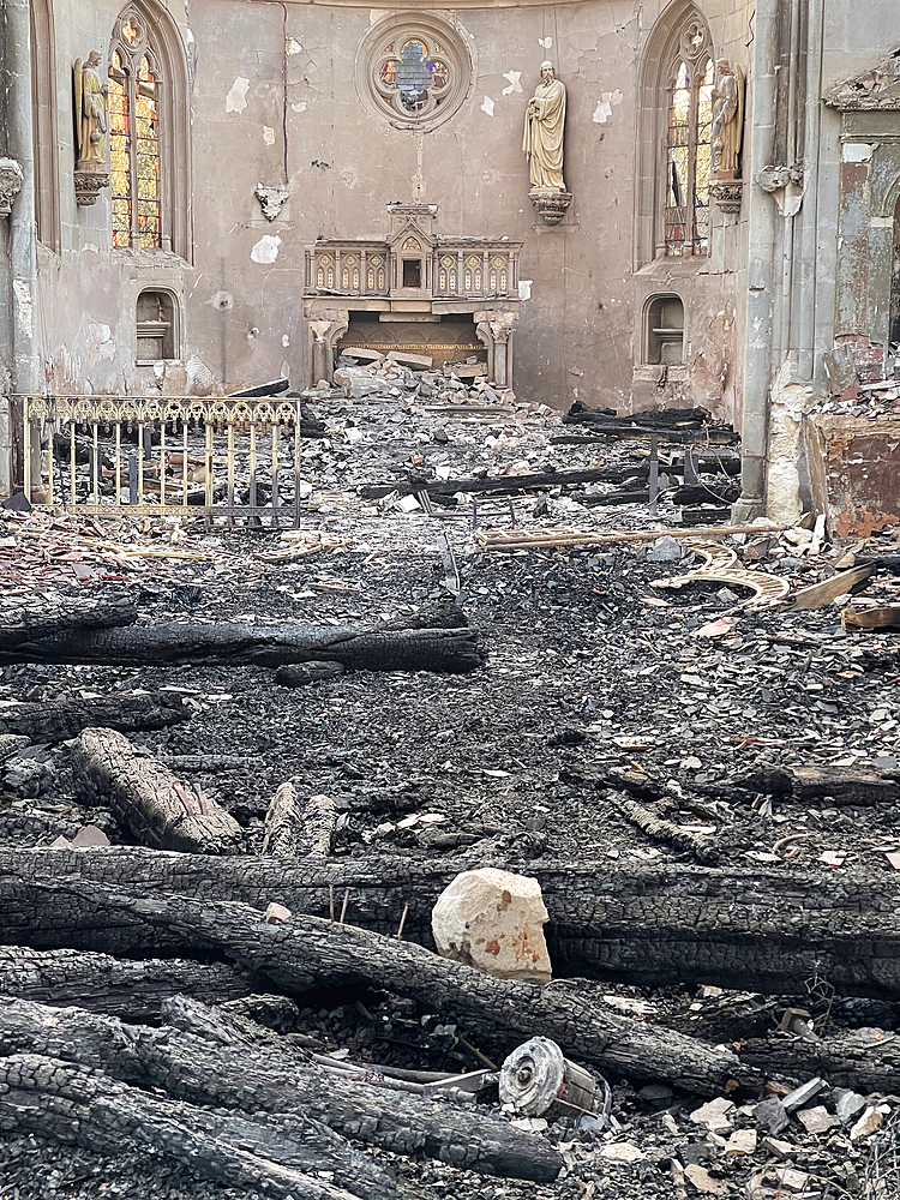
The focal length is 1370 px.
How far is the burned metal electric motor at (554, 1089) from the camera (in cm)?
361.9
